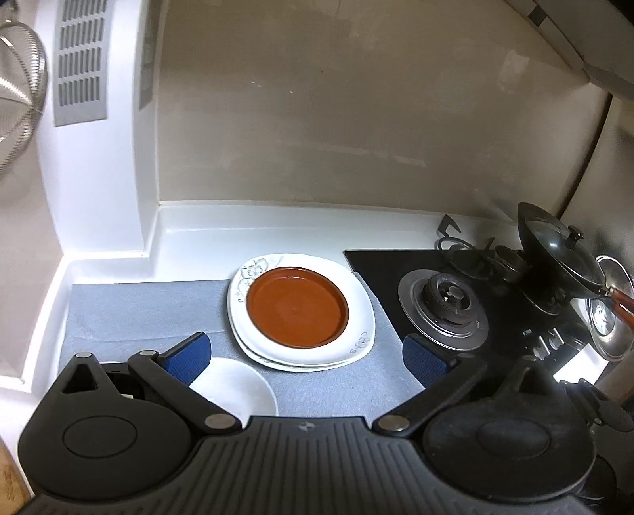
Question: From this vantage point, how far off is point (248, 159) in meters? Tell me briefly.
Answer: The estimated depth of point (248, 159) from the camera is 0.534 m.

Question: Give the depth of point (320, 86) relative to the camera. Use meters. Tell me briefly.
Answer: Measured from the camera, point (320, 86) is 0.474 m away.

Question: which is deeper point (256, 357) or point (279, 148)
Tell me briefly.
Answer: Of point (256, 357) and point (279, 148), the one sitting further away is point (279, 148).

Question: Estimate the true distance between point (389, 309) and point (248, 159). Use meters. Tell me briefly.
Answer: The vector from point (389, 309) to point (248, 159) has a length of 0.379 m.

Question: i need the depth for point (148, 292)
Use meters. Tell me briefly.
Answer: Point (148, 292) lies at roughly 0.410 m from the camera.

Question: which of point (352, 409) and point (389, 309) does the camera see from farther away
Tell me briefly.
Answer: Depth comparison of point (352, 409) and point (389, 309): the farther is point (389, 309).

